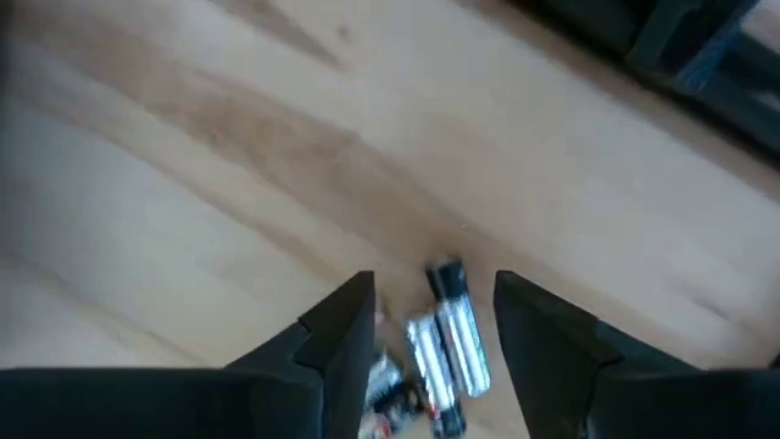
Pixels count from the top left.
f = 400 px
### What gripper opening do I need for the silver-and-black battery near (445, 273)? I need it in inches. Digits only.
0.5

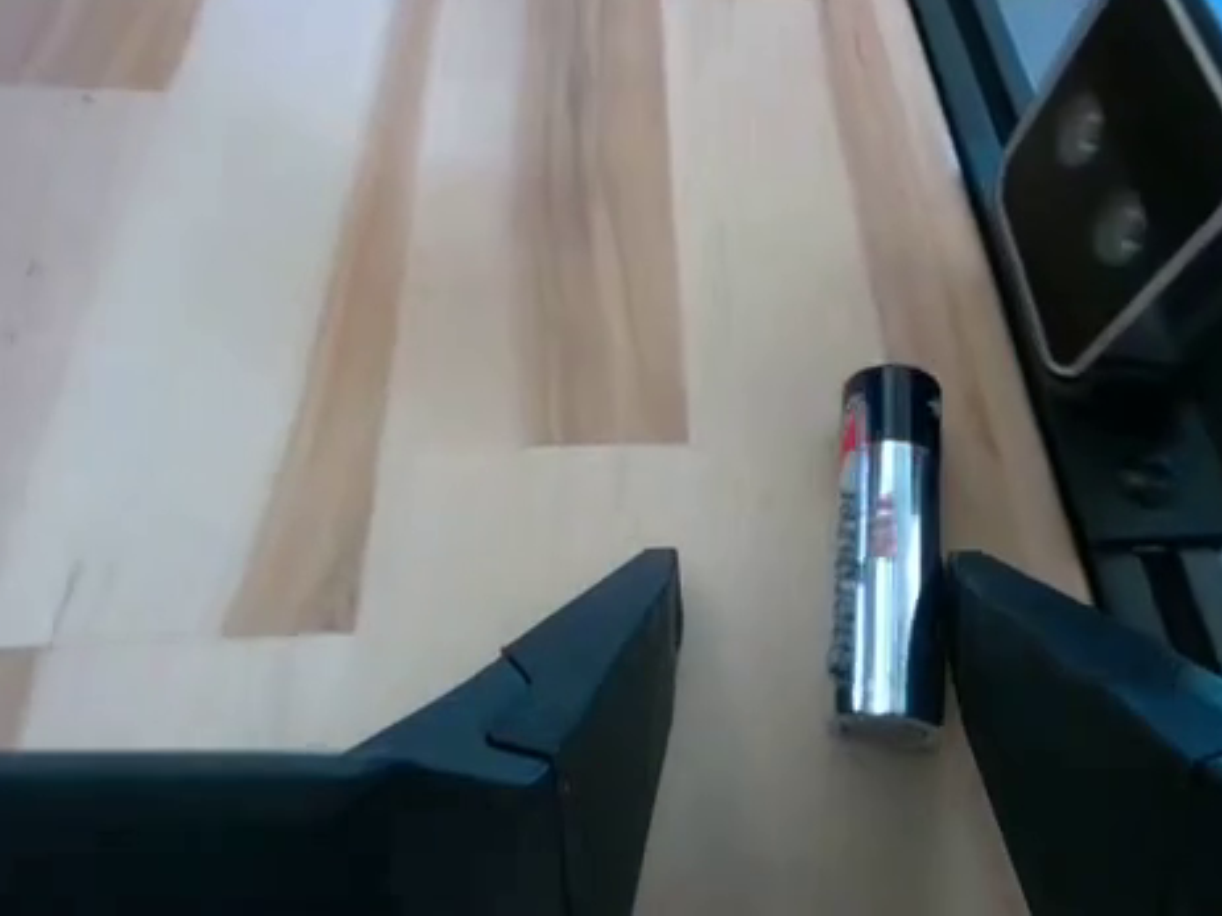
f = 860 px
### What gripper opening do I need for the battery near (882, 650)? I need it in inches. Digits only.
0.5

